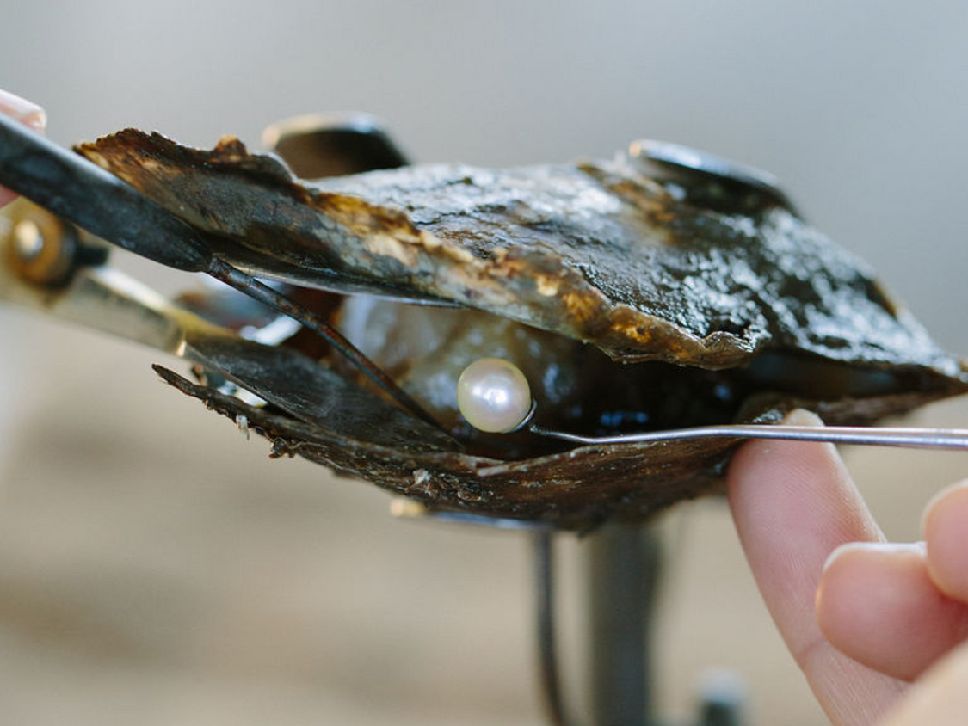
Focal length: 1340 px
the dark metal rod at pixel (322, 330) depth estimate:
5.1 inches
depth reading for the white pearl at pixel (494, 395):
5.1 inches
